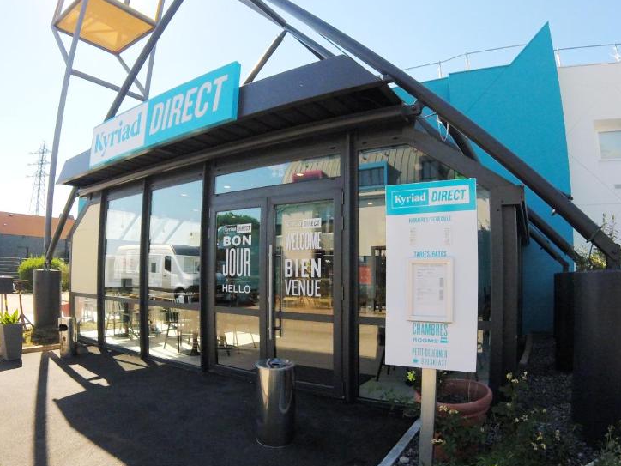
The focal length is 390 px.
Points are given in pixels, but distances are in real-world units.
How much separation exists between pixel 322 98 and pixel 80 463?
171 inches

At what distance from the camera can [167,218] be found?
762 centimetres

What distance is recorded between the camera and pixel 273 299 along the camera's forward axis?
18.6 feet

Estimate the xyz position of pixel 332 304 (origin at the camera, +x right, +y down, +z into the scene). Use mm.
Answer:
(305, 934, 5044)

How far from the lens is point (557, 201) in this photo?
131 inches

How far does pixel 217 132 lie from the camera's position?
5.86 meters

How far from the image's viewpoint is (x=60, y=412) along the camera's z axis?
5.09 m

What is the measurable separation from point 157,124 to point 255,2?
106 inches

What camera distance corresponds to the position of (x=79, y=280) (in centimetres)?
992

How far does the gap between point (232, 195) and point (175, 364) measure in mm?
3207

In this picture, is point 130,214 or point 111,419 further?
point 130,214

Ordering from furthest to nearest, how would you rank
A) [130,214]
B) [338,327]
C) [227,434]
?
[130,214] > [338,327] > [227,434]

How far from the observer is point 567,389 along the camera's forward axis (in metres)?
5.01

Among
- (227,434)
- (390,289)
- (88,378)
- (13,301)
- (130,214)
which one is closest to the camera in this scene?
(390,289)

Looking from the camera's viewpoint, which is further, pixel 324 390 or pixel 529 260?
pixel 529 260

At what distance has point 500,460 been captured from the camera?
2219 mm

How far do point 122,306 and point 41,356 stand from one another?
1.66m

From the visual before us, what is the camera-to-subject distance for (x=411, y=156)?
4813mm

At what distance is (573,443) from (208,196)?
590cm

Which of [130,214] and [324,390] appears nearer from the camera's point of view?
[324,390]

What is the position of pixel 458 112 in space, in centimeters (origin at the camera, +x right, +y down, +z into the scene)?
(154, -123, 393)

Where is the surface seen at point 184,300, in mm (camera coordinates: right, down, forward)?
(-2148, 1196, 7046)

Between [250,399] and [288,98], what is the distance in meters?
3.85
